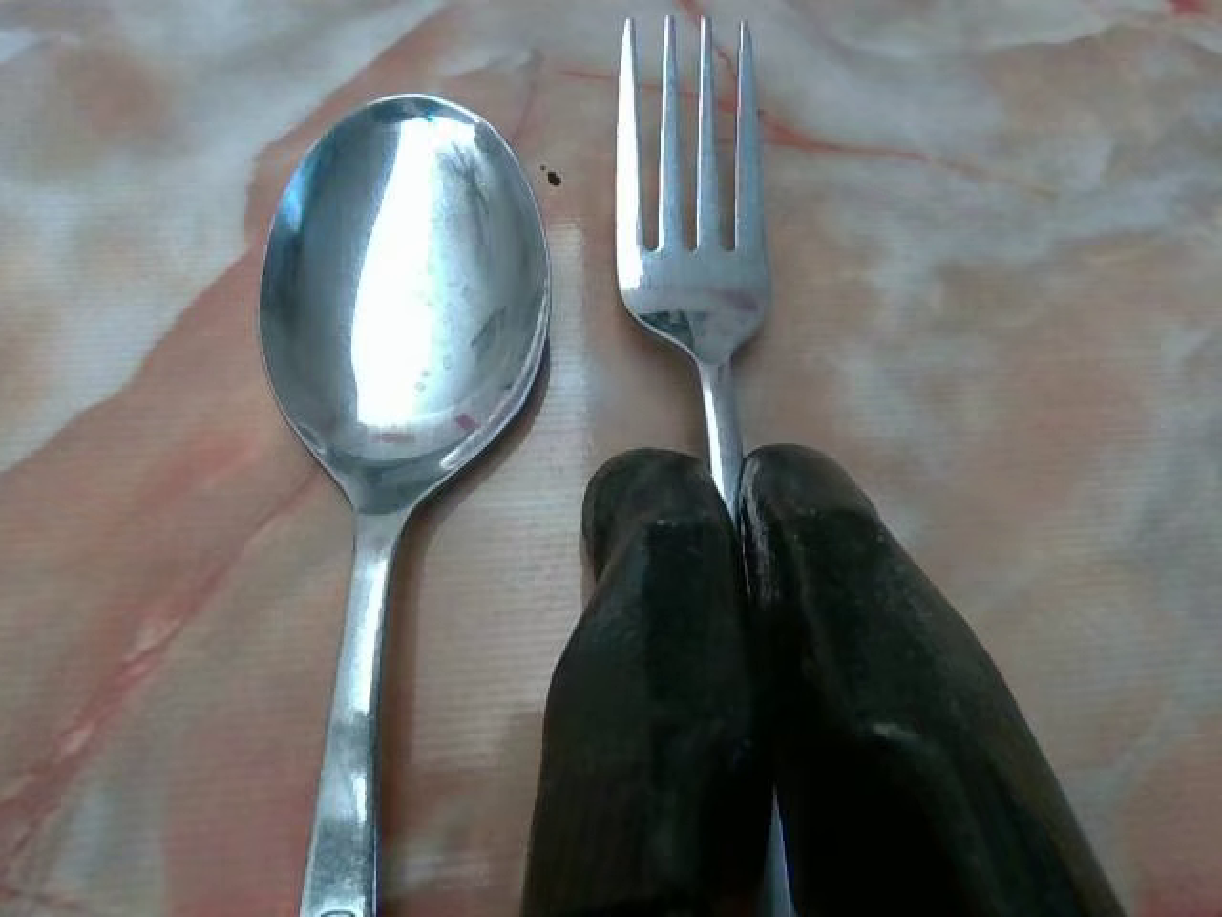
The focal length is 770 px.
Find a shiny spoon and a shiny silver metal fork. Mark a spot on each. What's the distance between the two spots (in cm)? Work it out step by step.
Shiny spoon: at (405, 304), depth ~ 12.3 cm
Shiny silver metal fork: at (701, 297), depth ~ 12.2 cm
Gap in the image plane ~ 4.7 cm
Depth gap = 12.3 - 12.2 = 0.1 cm
Straight-line distance = sqrt(gap in the image plane**2 + depth gap**2) = sqrt(4.7**2 + 0.1**2) = 4.7 cm
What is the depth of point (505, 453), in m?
0.113
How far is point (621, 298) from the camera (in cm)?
12.8
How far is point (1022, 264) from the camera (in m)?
0.143
